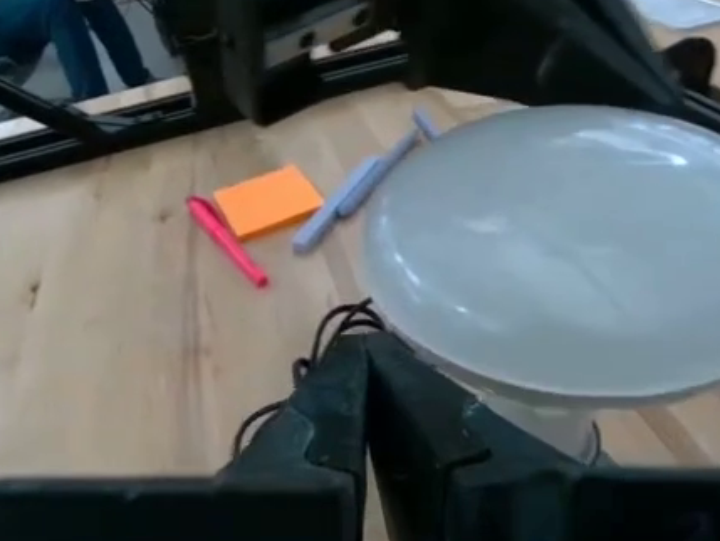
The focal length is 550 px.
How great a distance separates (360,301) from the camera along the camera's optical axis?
35.0 cm

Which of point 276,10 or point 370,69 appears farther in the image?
point 370,69

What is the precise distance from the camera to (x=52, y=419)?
303 millimetres

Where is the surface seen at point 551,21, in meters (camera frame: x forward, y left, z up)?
(0.163, -0.055, 0.072)

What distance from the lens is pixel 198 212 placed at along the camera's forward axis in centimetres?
43.6

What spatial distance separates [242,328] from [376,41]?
42.5 centimetres

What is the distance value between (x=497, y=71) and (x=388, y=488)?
14.3 centimetres

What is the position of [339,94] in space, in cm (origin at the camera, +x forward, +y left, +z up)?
(59.6, 2.3, 19.1)

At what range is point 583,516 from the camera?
1.44 inches

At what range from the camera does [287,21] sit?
0.507ft

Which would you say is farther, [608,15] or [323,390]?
[608,15]

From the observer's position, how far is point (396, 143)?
0.491m

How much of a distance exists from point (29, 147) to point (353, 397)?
2.010 feet

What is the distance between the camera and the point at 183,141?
0.558 meters

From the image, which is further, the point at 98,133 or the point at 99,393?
the point at 98,133

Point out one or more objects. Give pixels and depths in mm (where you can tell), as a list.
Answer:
- bulb (593, 249)
- pale blue pen (356, 185): 437 mm
- pink pen (227, 244): 402 mm

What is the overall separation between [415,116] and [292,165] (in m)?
0.133

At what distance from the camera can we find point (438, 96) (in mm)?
562
